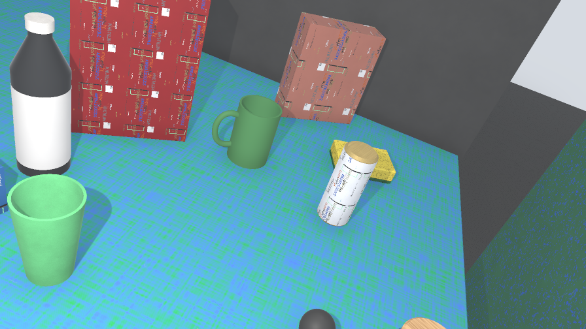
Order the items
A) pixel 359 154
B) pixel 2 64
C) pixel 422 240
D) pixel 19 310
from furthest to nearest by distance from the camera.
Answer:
pixel 2 64 > pixel 422 240 > pixel 359 154 > pixel 19 310

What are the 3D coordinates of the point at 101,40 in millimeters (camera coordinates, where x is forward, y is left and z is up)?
(631, 268, 173)

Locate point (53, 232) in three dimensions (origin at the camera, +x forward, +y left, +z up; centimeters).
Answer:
(43.6, 23.1, -6.6)

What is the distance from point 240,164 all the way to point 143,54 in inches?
9.09

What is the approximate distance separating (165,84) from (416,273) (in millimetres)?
480

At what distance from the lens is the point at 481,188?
8.771ft

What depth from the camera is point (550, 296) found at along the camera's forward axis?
802mm

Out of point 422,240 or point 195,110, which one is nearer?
point 422,240

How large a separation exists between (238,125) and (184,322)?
0.333m

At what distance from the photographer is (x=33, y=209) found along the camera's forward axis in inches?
18.86

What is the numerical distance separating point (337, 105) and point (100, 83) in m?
0.479

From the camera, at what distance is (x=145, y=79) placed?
0.684 m

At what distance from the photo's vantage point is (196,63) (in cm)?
68.9

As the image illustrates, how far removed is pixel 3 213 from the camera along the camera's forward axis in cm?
55.1

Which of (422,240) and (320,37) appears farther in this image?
(320,37)

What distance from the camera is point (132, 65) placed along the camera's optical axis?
665 millimetres

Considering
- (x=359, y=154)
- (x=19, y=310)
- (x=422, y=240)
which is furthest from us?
(x=422, y=240)

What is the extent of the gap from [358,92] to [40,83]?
608mm

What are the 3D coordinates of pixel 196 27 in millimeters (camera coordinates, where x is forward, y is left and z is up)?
(654, 140, 199)

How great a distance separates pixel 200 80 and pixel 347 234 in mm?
481

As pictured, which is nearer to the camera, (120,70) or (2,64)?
(120,70)

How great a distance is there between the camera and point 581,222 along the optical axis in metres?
0.800

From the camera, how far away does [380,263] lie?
2.205ft
